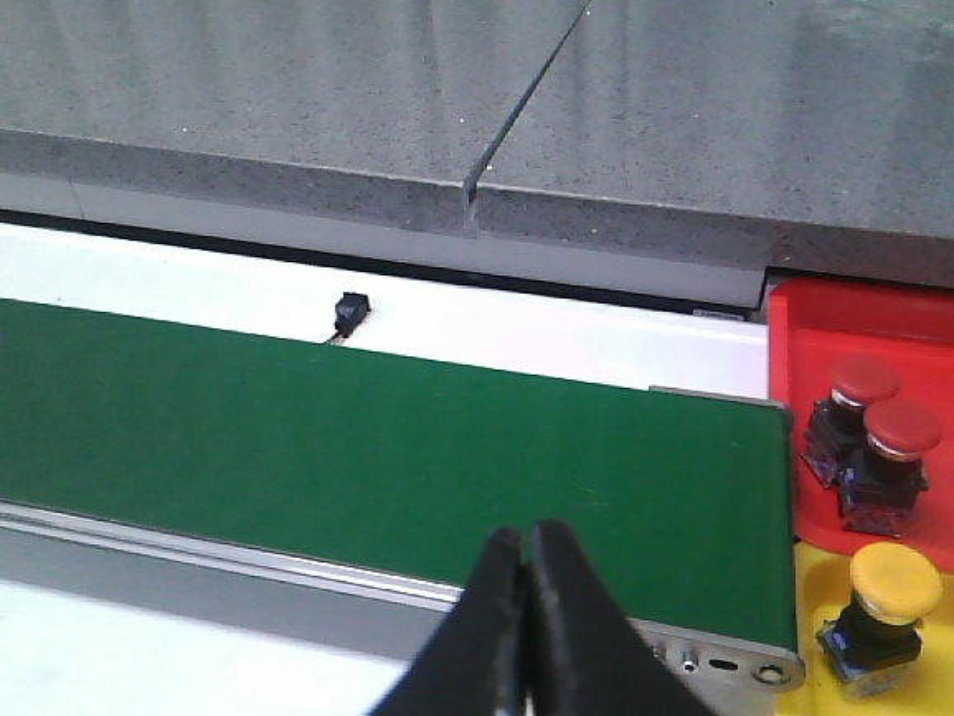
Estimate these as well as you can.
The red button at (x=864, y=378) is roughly 3.5 cm across.
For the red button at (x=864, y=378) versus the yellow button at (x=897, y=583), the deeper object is the red button.
